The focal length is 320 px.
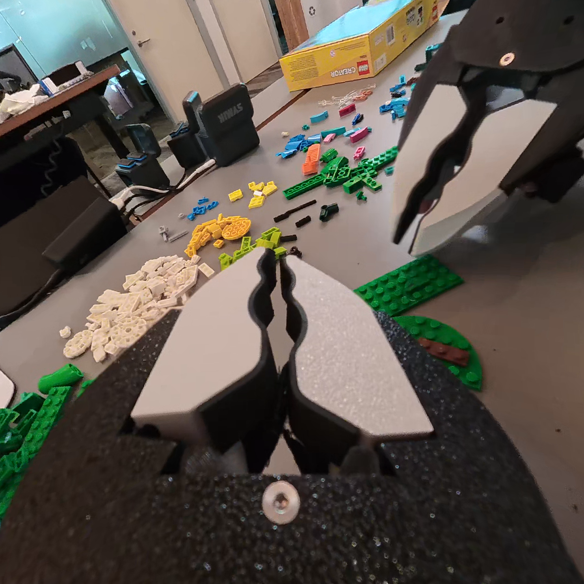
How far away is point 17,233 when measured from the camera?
42.4 centimetres

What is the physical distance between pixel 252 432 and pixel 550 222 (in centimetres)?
22.3

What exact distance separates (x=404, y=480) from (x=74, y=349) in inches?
11.81

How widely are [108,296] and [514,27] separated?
35.7cm

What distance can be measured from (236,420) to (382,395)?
0.03 metres

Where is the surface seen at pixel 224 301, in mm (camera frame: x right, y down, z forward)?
(-21, 3, 97)

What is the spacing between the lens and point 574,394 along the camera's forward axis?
0.14m

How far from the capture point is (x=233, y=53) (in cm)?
404.8

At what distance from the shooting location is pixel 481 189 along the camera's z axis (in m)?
0.17

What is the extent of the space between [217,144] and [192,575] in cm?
47.2

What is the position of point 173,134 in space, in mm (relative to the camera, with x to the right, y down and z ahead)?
(-190, -251, 488)

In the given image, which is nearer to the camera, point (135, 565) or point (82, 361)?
point (135, 565)

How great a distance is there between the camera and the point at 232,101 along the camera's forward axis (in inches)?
15.95

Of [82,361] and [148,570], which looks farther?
[82,361]

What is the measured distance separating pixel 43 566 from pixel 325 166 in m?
0.37

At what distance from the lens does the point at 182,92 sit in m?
3.74

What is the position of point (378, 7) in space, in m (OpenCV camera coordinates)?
(0.160, -0.536, 0.586)

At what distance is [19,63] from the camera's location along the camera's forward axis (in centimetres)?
180.0

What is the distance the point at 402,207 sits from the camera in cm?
19.5

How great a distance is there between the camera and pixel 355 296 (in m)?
0.10
